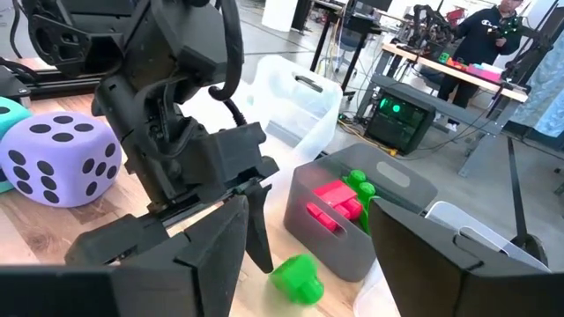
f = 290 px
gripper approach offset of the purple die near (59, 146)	16 cm
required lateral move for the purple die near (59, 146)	left
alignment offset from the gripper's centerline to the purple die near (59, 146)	left by 23 cm, down by 3 cm
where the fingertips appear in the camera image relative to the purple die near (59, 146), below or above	below
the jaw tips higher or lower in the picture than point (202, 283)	higher
